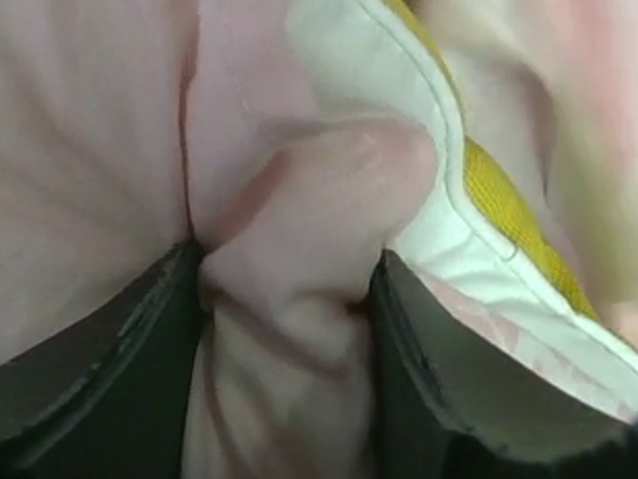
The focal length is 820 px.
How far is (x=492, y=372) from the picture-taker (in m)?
0.09

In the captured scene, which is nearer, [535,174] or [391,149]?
[391,149]

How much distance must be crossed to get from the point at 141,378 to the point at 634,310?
13.1cm

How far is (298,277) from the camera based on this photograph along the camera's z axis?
13.2 centimetres

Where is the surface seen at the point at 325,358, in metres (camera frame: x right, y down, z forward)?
(0.001, 0.019, 0.133)

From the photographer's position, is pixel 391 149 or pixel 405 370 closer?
pixel 405 370

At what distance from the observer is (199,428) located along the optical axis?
132 mm

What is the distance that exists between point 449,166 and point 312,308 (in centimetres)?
4.2

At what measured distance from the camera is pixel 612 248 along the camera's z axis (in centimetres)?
19.1

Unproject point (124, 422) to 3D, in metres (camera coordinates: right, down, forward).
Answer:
(-0.022, 0.020, 0.092)

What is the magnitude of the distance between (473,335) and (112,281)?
0.222 feet

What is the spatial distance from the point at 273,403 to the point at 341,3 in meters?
0.07

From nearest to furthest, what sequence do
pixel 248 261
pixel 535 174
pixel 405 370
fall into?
1. pixel 405 370
2. pixel 248 261
3. pixel 535 174

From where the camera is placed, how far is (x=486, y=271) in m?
0.16

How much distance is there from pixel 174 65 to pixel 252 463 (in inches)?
2.65

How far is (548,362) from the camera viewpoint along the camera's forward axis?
6.35 inches

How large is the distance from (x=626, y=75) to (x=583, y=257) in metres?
0.04

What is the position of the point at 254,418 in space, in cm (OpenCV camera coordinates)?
(-1.0, 2.8, 13.1)

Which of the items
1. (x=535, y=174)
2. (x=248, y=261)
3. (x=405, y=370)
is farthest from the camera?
(x=535, y=174)

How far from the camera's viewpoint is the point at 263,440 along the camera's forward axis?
0.13 meters

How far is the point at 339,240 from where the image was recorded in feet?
0.44

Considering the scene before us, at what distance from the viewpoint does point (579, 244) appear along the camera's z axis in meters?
0.19
